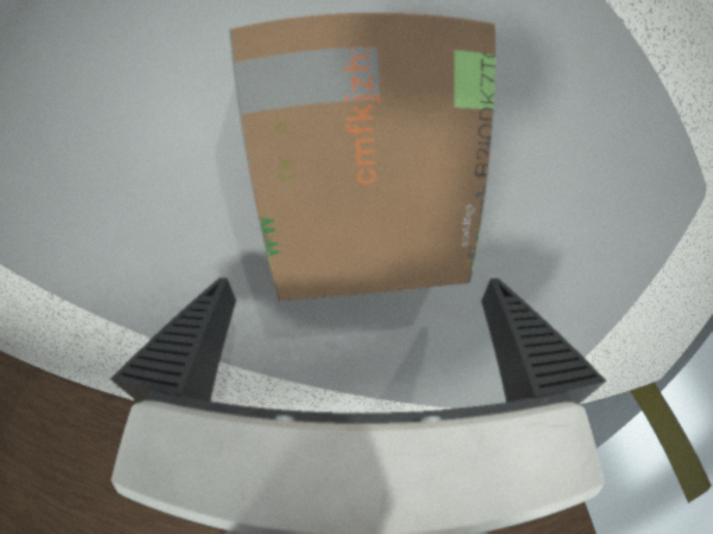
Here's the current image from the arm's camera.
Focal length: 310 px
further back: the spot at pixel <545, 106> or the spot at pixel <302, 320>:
The spot at pixel <302, 320>
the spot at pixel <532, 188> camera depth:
12.1 centimetres
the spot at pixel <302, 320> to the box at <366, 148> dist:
9.8 centimetres
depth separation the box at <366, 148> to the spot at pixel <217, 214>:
3.5 centimetres
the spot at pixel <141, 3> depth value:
6.4 centimetres
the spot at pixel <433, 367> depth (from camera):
18.6 centimetres
